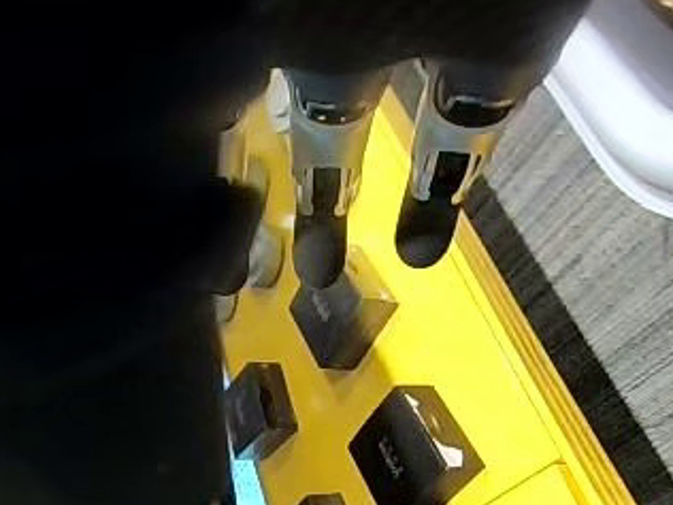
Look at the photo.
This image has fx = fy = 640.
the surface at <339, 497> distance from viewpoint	68.3 centimetres
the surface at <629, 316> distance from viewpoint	65.5 centimetres
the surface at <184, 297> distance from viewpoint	6.1 centimetres
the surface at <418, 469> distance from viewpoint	58.9 centimetres
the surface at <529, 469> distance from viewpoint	54.1 centimetres
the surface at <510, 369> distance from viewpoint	58.6 centimetres
